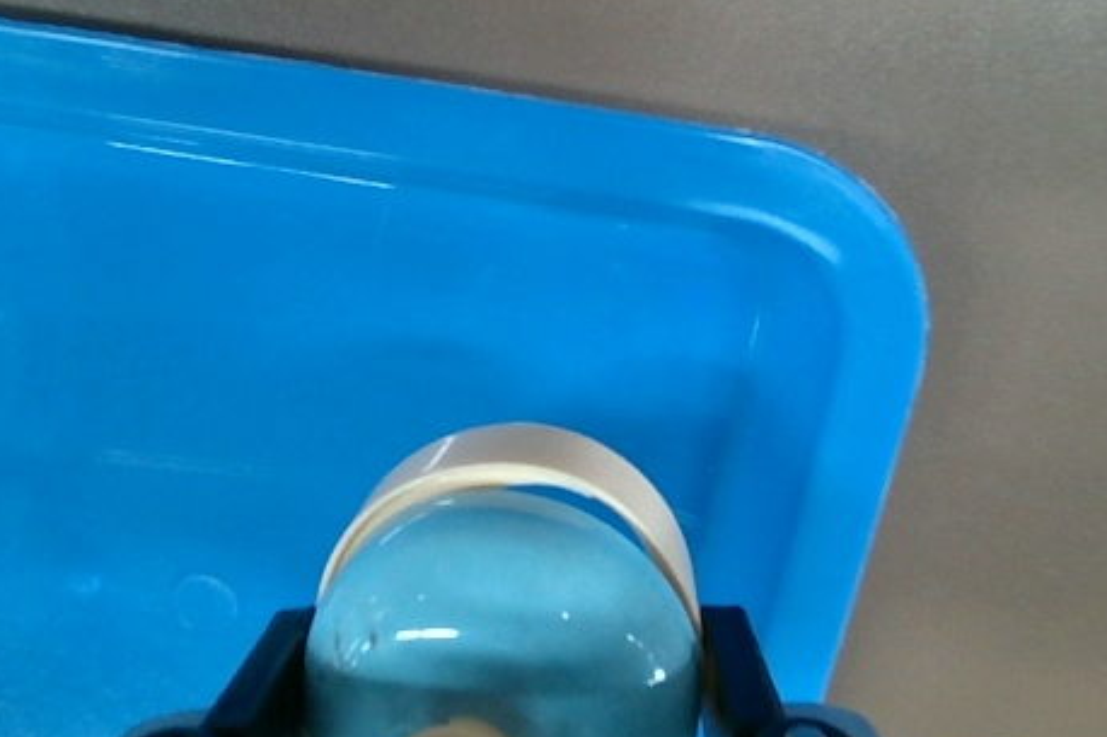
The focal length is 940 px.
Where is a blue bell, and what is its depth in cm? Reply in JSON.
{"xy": [508, 665], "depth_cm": 11.9}
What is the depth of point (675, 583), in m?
0.133
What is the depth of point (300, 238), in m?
0.191
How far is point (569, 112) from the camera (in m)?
0.150
